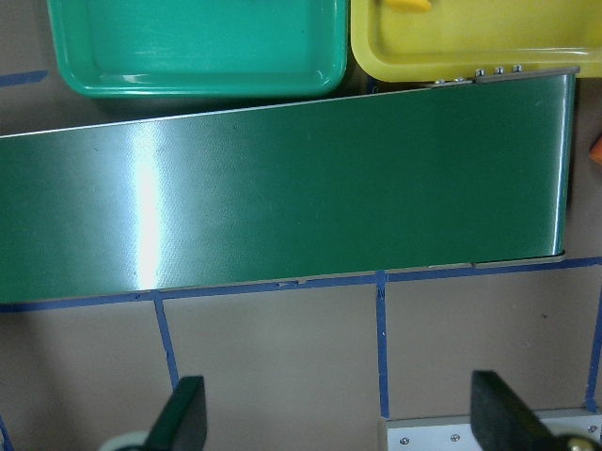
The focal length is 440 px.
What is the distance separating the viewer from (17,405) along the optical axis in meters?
0.539

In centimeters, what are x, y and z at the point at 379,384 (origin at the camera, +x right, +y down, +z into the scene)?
(9.0, 18.7, 51.2)

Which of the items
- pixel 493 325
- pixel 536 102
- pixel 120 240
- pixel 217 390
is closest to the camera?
pixel 536 102

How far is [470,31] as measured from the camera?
0.384 m

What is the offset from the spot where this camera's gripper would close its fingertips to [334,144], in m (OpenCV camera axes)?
(0.013, -0.123, 0.191)

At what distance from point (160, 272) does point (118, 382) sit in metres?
0.216

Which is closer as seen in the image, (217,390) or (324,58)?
(324,58)

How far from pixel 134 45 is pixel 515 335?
492 millimetres

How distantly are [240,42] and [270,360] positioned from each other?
340 millimetres

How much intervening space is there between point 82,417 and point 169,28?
0.469 m

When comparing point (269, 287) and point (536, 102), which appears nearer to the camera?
point (536, 102)

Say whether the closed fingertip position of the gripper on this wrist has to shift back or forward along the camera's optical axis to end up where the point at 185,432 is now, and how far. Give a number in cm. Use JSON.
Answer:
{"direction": "back", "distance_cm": 3.8}

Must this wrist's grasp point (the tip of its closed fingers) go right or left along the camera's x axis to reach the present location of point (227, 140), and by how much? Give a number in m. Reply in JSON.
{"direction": "left", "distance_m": 0.073}

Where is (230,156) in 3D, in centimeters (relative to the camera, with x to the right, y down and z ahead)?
(-5.9, -5.7, 35.7)

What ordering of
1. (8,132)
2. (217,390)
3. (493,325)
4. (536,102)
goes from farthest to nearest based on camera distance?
(217,390), (493,325), (8,132), (536,102)

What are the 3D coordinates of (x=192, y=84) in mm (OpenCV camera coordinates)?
(-97, -125, 386)

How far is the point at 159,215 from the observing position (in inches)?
14.80

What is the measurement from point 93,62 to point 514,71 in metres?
0.360

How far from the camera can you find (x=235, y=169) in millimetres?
361

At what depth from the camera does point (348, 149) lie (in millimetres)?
352

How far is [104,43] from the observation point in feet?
1.297

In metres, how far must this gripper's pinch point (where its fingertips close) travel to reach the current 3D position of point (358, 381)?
0.376

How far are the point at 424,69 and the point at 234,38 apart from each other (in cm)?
16.9

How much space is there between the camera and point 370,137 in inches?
13.73

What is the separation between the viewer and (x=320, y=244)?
37.9 cm

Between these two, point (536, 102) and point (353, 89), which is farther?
point (353, 89)

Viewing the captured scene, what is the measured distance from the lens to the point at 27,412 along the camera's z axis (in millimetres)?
543
